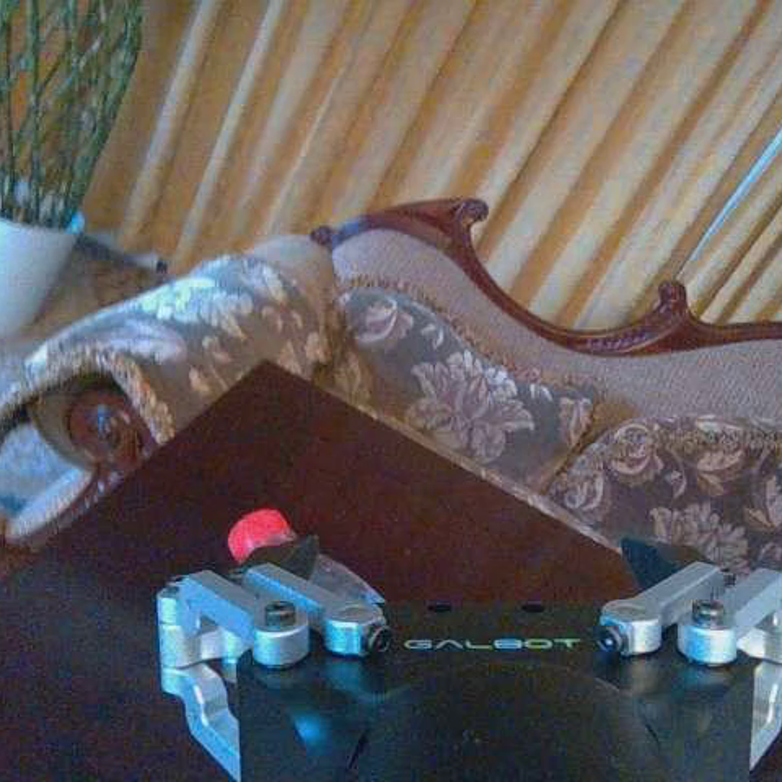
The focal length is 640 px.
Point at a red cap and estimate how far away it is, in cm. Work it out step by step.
Position in the image: (264, 528)
Edges: (229, 544), (286, 520)
Size in the image = √((286 − 229)² + (544 − 520)²) = 62 px
Actual size ≈ 3.2 cm
Distance from the camera = focal length × actual size / size in the image = 640 × 3.2 / 62 = 33.0 cm
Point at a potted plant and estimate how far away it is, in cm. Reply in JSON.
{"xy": [54, 64], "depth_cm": 144.7}
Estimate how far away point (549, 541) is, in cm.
56.8
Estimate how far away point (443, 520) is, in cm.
51.5
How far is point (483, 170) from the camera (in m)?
2.067
